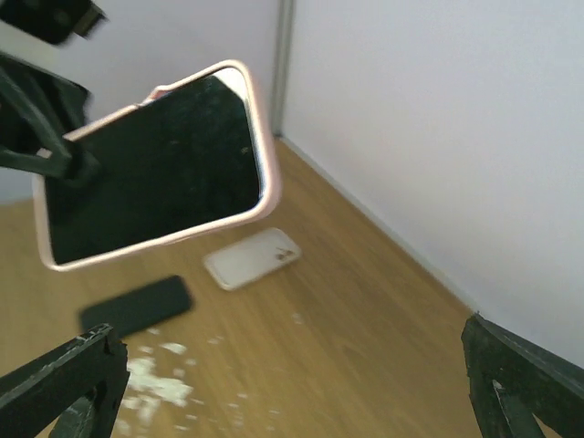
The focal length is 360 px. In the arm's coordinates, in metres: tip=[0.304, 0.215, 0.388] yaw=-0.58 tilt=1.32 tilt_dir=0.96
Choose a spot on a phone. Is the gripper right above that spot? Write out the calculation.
Phone: pixel (185, 157)
Spot straight below the gripper: below the image
Offset right in the image: about -0.051 m
Offset up in the image: about 0.096 m
Image right, in the arm's axes = (cos(yaw), sin(yaw)) = (cos(-0.58), sin(-0.58)) = (0.836, -0.548)
Image up, in the arm's axes = (-sin(yaw), cos(yaw)) = (0.548, 0.836)
Move = offset right * image right + offset up * image up = -0.051 * (0.836, -0.548) + 0.096 * (0.548, 0.836) = (0.010, 0.108) m
New position = tip + move = (0.304, 0.215) + (0.010, 0.108) = (0.314, 0.323) m
Length of the move = sqrt(0.010^2 + 0.108^2) = 0.108 m
Lined up (within 0.02 m)? 0.108 >= 0.02, so no
